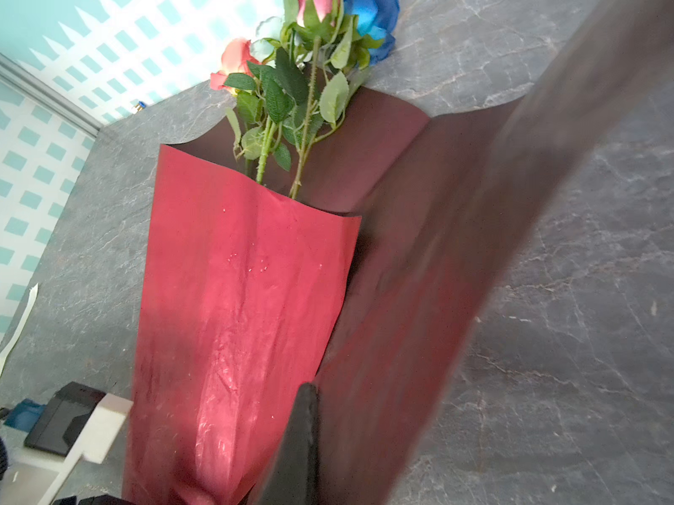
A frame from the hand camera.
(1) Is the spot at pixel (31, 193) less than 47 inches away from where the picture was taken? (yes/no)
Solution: yes
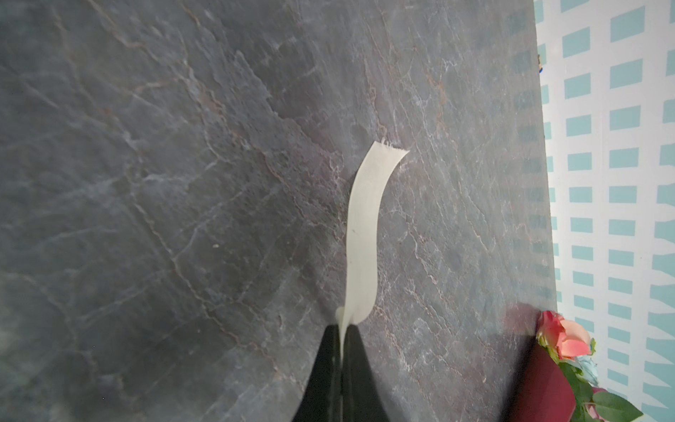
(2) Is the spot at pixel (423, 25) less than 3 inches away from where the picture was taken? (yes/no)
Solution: no
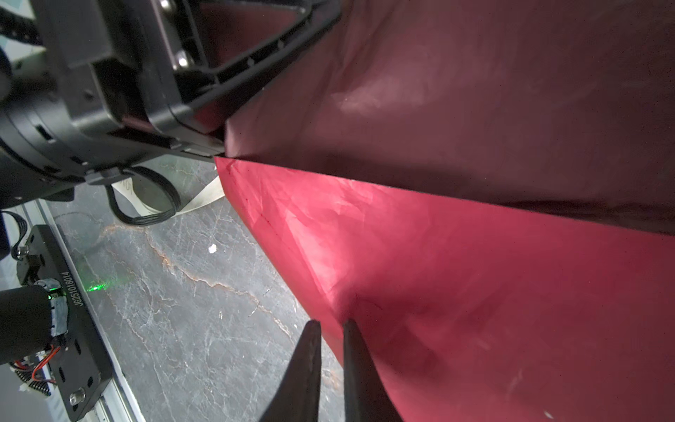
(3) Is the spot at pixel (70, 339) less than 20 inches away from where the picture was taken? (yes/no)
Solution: yes
